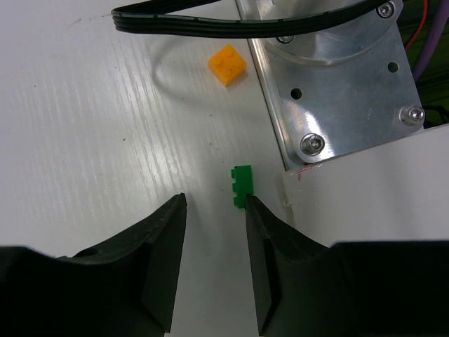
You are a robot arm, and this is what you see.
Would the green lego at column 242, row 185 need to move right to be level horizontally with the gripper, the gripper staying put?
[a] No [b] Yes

[a] No

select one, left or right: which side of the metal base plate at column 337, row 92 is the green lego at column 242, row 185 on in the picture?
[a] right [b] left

[b] left

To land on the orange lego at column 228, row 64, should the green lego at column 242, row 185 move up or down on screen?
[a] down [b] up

[b] up

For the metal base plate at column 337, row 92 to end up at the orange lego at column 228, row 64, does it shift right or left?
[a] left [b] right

[a] left

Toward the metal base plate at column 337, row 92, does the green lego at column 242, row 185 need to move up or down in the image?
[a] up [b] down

[a] up

